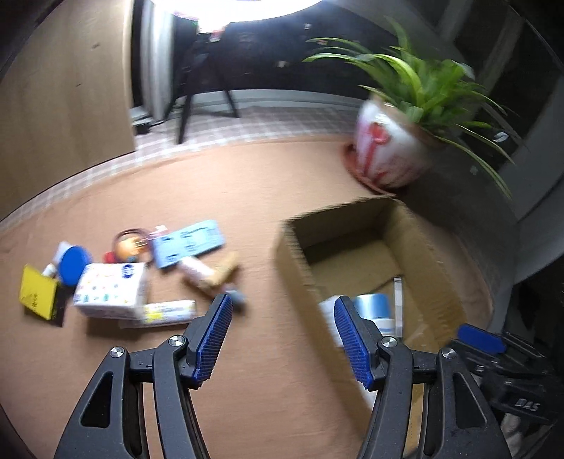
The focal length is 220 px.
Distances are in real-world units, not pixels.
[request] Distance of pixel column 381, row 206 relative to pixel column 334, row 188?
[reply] Approximately 0.09m.
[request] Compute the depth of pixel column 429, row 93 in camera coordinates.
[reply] Looks like 0.21m.
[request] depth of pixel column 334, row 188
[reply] It's roughly 0.34m from the lens.
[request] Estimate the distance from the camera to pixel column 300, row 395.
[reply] Roughly 0.18m.
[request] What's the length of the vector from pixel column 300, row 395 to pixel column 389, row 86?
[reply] Straight line: 0.43m.
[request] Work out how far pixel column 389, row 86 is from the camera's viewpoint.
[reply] Approximately 0.25m.
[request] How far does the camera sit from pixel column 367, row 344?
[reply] Somewhere near 0.08m.
